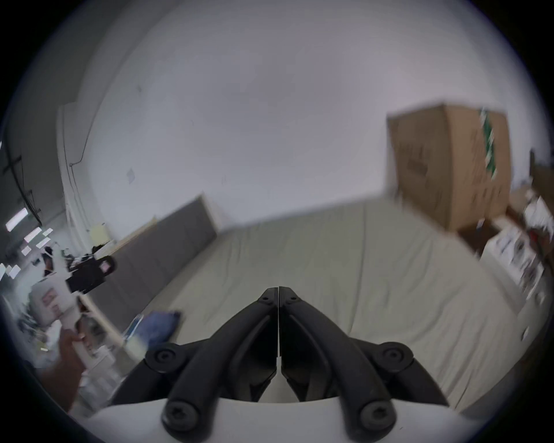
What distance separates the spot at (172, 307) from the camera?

The camera is 64.8 cm from the spot at (172, 307).

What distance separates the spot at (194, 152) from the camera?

The camera is 120.6 cm from the spot at (194, 152).

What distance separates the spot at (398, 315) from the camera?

The camera is 31.7 cm from the spot at (398, 315).

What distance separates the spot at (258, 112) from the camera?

The camera is 96.5 cm from the spot at (258, 112).

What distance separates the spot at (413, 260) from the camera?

The camera is 45.1 cm from the spot at (413, 260).

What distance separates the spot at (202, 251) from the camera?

The camera is 120.6 cm from the spot at (202, 251).

